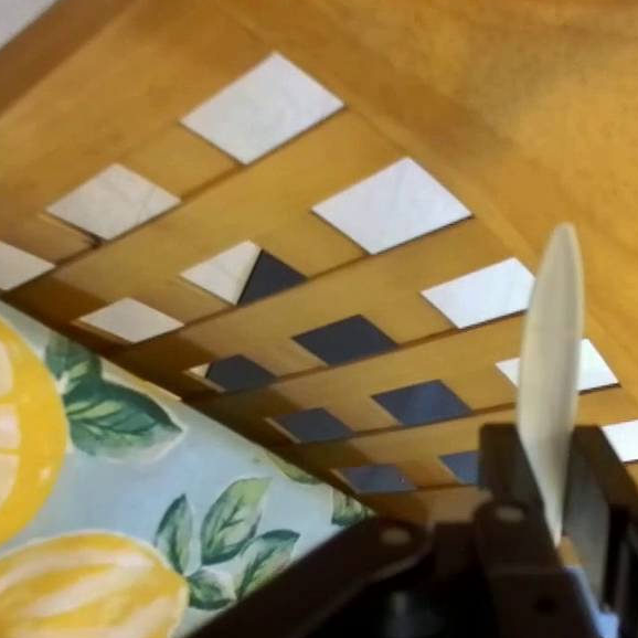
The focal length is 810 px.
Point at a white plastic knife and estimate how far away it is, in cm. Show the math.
Pixel: (545, 402)
Opposite edges: (519, 379), (576, 384)
Size in the image = sqrt((576 - 519)^2 + (384 - 379)^2) = 57 px
Physical size: about 1.2 cm
Depth = focal length * physical size / size in the image = 810 * 1.2 / 57 = 17.1 cm
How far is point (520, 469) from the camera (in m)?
0.147
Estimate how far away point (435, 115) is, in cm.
19.9
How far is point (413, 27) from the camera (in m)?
0.174
